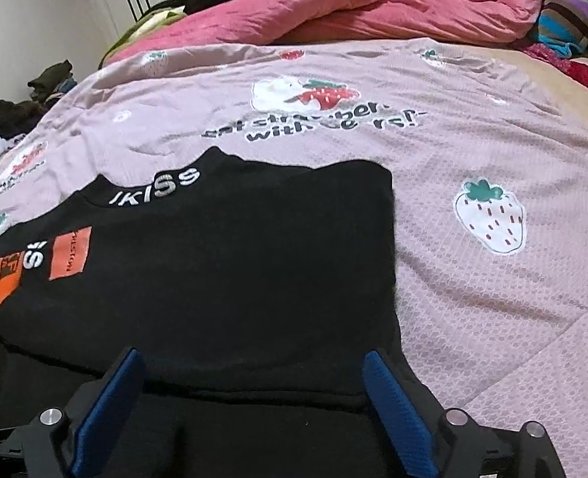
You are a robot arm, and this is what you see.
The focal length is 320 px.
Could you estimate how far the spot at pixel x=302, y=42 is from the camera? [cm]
Roughly 70.9cm.
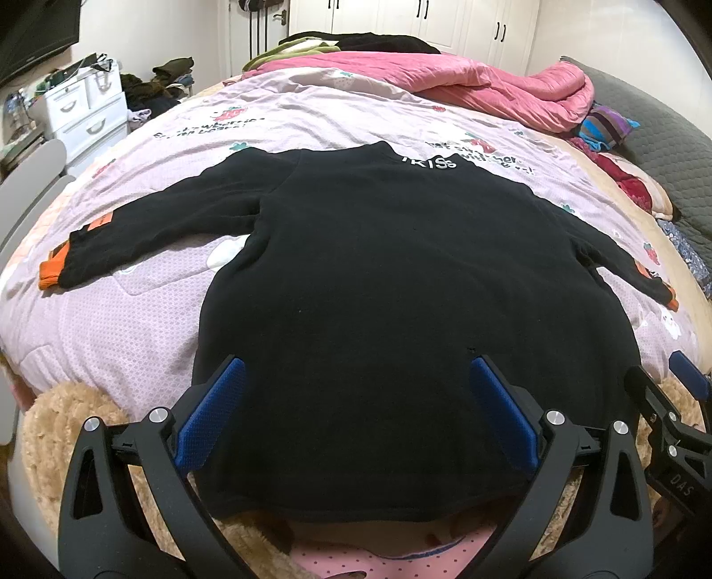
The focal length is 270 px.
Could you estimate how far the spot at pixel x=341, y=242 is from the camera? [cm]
Roughly 23.3cm.
